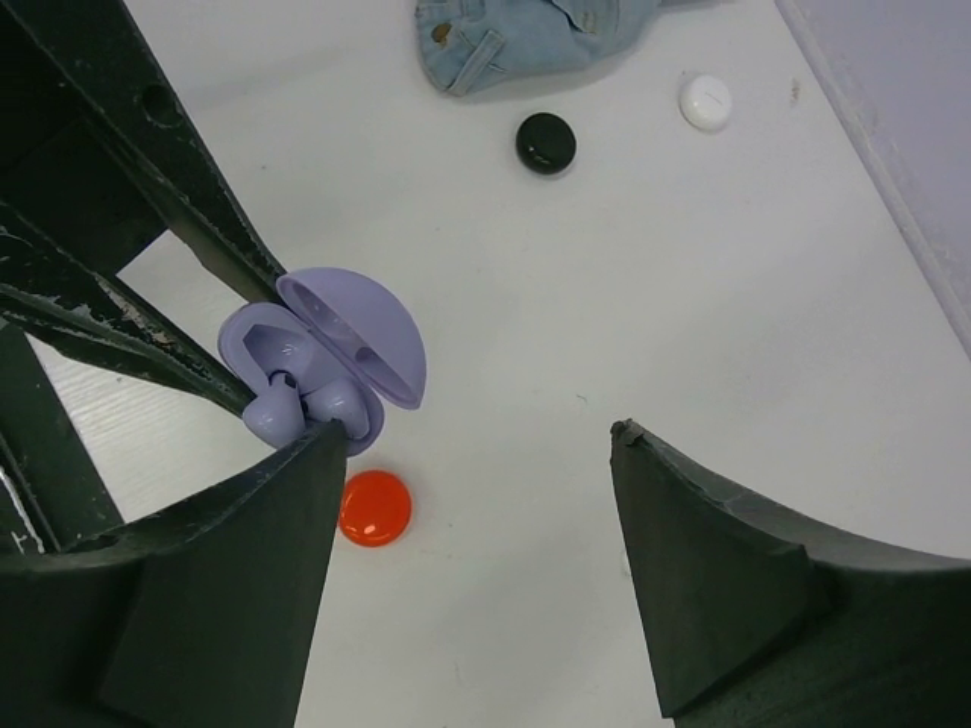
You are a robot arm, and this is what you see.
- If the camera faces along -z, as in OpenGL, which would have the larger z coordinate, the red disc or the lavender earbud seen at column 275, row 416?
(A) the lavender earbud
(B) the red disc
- (A) the lavender earbud
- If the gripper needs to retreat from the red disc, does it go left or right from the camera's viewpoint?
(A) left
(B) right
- (B) right
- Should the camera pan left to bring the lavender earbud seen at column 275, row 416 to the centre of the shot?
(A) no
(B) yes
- (B) yes
